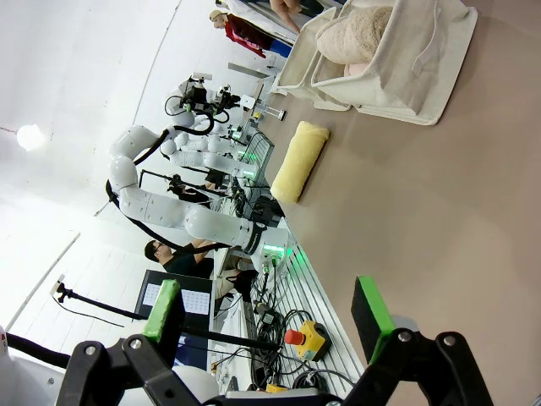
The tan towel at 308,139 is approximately 72 mm in width.
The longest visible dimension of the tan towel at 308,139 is 207 mm.
